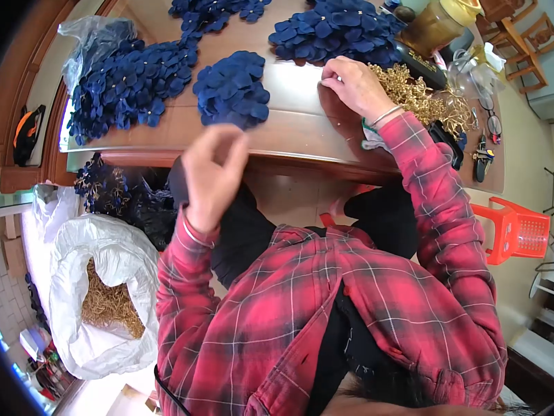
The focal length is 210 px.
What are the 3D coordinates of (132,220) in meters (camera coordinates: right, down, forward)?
(-0.608, 0.055, 0.744)

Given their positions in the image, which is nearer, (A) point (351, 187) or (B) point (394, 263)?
(B) point (394, 263)

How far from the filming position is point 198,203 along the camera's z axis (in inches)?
9.73

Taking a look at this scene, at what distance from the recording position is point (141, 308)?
1.581ft

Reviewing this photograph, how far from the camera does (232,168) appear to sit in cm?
24.9

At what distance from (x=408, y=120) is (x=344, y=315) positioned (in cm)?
26.2

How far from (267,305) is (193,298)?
0.507 ft

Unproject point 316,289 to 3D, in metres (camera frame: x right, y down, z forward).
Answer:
(0.040, 0.086, 0.212)

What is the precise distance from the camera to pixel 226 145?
0.800 ft

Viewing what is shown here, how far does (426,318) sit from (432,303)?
3.8 cm

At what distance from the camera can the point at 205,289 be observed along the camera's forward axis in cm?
33.6

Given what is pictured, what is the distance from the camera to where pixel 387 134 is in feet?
0.853

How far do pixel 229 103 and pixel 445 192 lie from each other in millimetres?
340

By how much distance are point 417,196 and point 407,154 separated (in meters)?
0.069

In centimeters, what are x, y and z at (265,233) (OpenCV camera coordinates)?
(-2.4, 5.4, 45.5)

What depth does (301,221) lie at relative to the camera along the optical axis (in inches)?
33.97

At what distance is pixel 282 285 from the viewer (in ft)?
0.755

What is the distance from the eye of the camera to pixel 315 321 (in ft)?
0.532

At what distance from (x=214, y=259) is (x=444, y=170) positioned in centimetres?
45.7
